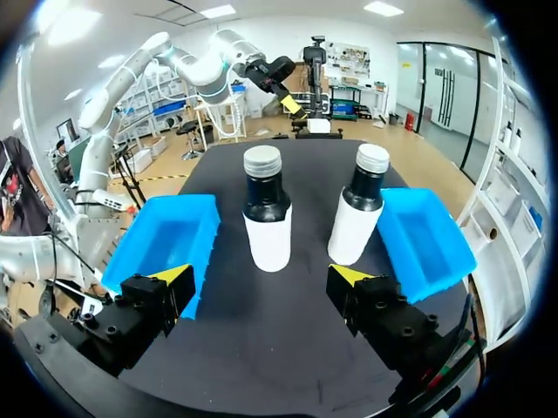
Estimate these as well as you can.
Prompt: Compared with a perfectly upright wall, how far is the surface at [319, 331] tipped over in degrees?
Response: ~90 degrees

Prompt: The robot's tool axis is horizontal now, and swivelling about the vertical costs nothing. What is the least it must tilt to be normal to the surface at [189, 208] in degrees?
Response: ~7 degrees

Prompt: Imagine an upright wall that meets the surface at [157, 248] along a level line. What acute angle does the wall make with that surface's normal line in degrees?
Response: ~3 degrees

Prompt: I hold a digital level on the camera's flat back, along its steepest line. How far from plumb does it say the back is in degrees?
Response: ~43 degrees

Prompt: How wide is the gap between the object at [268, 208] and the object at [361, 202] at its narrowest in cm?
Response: ~6.6 centimeters

